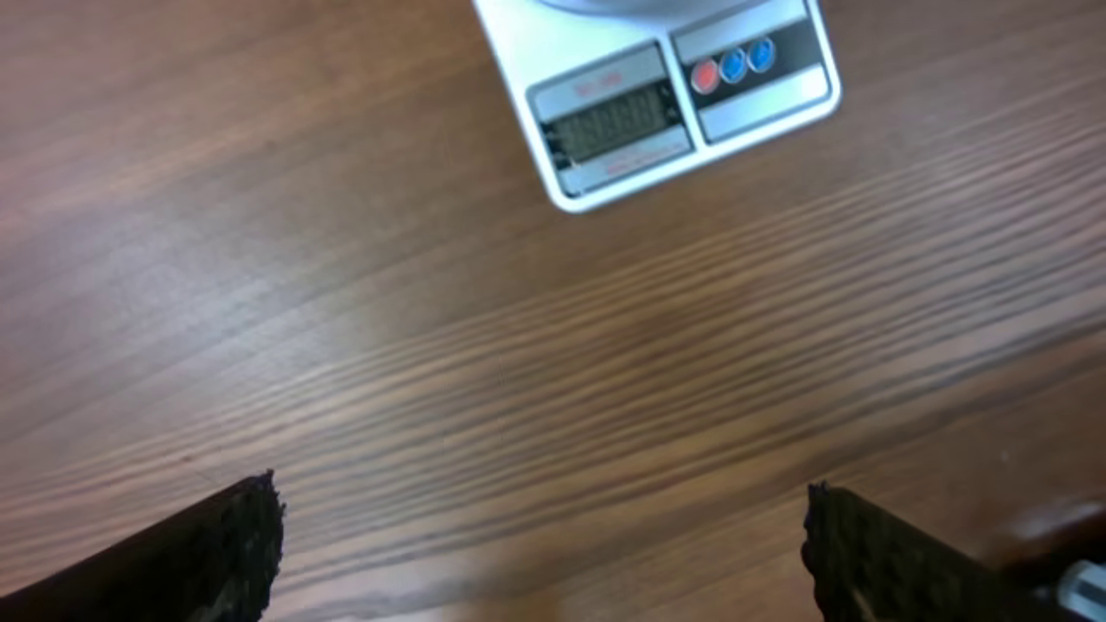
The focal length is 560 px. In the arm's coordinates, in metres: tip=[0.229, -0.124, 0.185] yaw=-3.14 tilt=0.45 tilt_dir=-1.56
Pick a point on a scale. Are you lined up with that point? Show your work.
Scale: pixel (654, 85)
Spot straight below the gripper: (554, 374)
Gap right in the picture ~ 0.046 m
Gap up in the picture ~ 0.141 m
Picture right, in the arm's axes = (cos(yaw), sin(yaw)) = (cos(-3.14), sin(-3.14)) = (-1.000, -0.002)
Picture up, in the arm's axes = (-sin(yaw), cos(yaw)) = (0.002, -1.000)
Move = gap right * picture right + gap up * picture up = 0.046 * (-1.000, -0.002) + 0.141 * (0.002, -1.000) = (-0.046, -0.141) m
Goal = tip + move = (0.229, -0.124) + (-0.046, -0.141) = (0.183, -0.265) m
Length of the move = sqrt((-0.046)**2 + (-0.141)**2) = 0.148 m
Lined up (within 0.02 m)? 0.148 >= 0.02, so no
